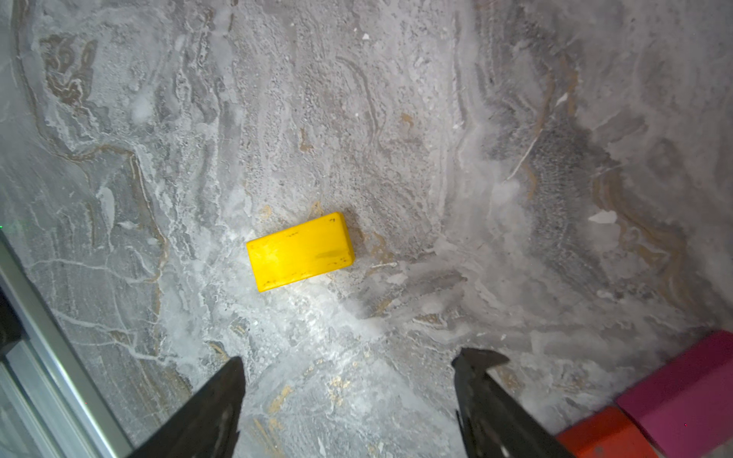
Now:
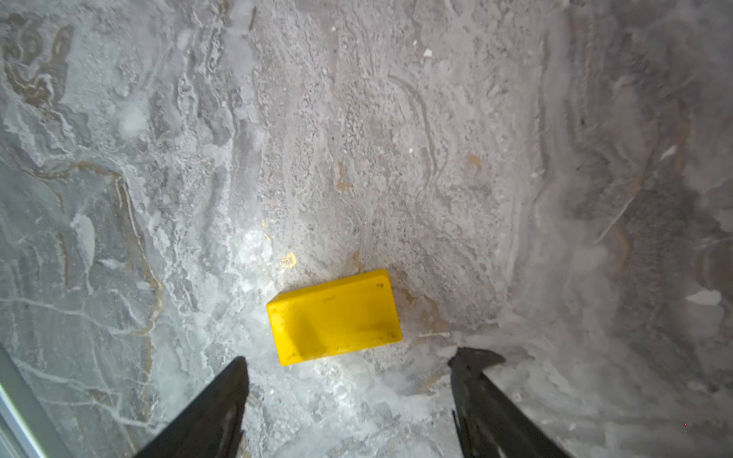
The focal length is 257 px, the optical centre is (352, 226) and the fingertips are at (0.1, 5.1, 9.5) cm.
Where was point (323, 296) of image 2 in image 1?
[289, 233]
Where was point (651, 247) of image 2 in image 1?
[554, 178]
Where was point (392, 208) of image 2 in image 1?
[344, 163]
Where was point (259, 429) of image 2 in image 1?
[246, 355]
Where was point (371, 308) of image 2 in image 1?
[326, 239]
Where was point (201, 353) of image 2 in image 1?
[199, 294]
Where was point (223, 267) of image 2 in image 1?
[214, 221]
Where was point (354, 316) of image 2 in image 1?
[313, 246]
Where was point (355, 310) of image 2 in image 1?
[313, 241]
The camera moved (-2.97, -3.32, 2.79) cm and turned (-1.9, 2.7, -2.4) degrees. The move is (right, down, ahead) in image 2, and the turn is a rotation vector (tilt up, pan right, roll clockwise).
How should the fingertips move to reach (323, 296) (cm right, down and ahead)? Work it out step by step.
Same point in image 1: (289, 233)
Lens distortion: small
Corrected for the turn = (289, 233) rotated by (1.9, -2.7, 2.4) degrees = (276, 222)
Disparity in y = 222 - 296 = -74 px
Pixels from centre = 222 - 226 = -4 px
Depth = (focal length * move down - pixels from centre * move ahead) / disparity = (257 * (-3.32) - (-4) * 2.79) / (-74) = (-853.24 - (-11.16)) / (-74) = -842.08 / (-74) = 11.4 cm
Right of the camera: about -1.3 cm
Down from the camera: about 2.9 cm
From the fingertips = (right, down, depth) - fingertips = (-1.3, 2.9, 11.4) - (0.1, 5.1, 9.5) = (-1.4, -2.2, 1.9) cm
Is that point where the fingertips would close? no
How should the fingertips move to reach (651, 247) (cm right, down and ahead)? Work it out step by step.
Same point in image 1: (554, 178)
Lens distortion: small
Corrected for the turn = (554, 178) rotated by (1.9, -2.7, 2.4) degrees = (538, 179)
Disparity in x = 538 - 651 = -113 px
Pixels from centre = 538 - 352 = 186 px
Depth = (focal length * move right - pixels from centre * move ahead) / disparity = (257 * (-2.97) - 186 * 2.79) / (-113) = (-763.29 - 518.94) / (-113) = -1282.23 / (-113) = 11.3 cm
Right of the camera = (x - centre x) * depth / focal length = (651 - 352) * 11.3 / 257 = 13.1 cm
Down from the camera = (y - centre y) * depth / focal length = (247 - 226) * 11.3 / 257 = 0.9 cm
From the fingertips = (right, down, depth) - fingertips = (13.1, 0.9, 11.3) - (0.1, 5.1, 9.5) = (13.0, -4.2, 1.8) cm
Is that point where the fingertips would close? no
